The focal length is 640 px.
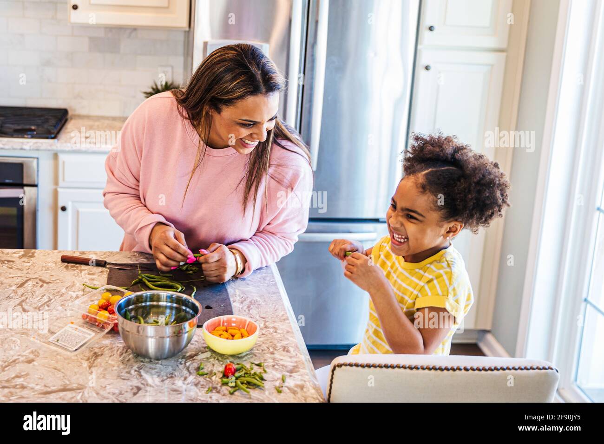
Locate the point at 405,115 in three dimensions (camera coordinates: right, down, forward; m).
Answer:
(0.48, -0.49, 2.94)

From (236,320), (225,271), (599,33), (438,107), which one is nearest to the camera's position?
(236,320)

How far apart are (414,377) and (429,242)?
1.54 feet

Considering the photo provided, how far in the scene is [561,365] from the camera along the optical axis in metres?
2.78

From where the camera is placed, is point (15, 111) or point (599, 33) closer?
point (599, 33)

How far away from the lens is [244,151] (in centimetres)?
169

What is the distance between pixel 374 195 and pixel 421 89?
20.9 inches

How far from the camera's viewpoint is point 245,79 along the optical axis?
159 cm

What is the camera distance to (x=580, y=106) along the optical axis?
2594 mm

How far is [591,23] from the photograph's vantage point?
2.53m

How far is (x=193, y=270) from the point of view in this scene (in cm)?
168

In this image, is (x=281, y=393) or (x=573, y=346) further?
(x=573, y=346)

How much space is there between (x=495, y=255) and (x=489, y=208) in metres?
1.71

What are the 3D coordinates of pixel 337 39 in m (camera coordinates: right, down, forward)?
(0.16, -0.80, 2.80)

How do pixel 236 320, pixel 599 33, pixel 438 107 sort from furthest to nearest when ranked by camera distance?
pixel 438 107 → pixel 599 33 → pixel 236 320

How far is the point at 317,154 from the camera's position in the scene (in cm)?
290

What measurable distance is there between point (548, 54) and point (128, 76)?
214 cm

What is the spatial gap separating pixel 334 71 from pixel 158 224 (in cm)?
141

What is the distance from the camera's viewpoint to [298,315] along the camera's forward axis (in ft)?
10.1

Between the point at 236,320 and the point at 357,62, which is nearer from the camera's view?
the point at 236,320

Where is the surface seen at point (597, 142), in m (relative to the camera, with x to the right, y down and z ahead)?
(1.18, -0.32, 2.55)

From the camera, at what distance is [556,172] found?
8.68 feet
